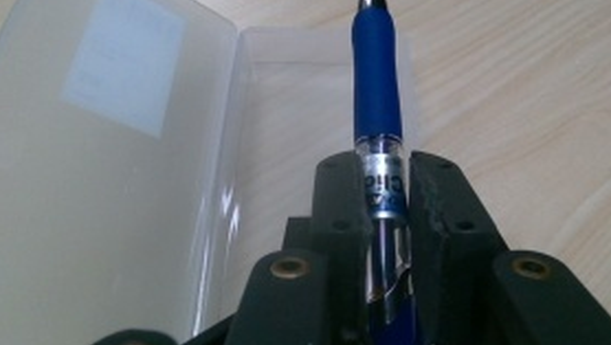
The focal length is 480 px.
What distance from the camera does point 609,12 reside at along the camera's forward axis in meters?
0.233

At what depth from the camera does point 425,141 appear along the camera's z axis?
19.6 centimetres

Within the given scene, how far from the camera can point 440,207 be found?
8.1cm

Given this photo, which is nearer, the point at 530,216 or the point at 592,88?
the point at 530,216

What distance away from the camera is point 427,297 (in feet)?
0.267

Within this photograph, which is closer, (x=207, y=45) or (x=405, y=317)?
(x=405, y=317)

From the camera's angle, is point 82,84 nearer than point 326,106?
Yes

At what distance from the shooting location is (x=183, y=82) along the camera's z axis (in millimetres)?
174

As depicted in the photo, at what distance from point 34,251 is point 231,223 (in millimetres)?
67

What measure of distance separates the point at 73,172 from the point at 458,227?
11.0 cm

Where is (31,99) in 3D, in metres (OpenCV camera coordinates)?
(-0.075, -0.020, 0.136)

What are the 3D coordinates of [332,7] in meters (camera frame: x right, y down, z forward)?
(0.014, -0.081, 0.233)

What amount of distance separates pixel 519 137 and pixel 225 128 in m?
0.123

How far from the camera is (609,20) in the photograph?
0.756 feet

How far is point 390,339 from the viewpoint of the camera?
8.6cm

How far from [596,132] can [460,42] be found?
0.241ft

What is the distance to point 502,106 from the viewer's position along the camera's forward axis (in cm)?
20.4
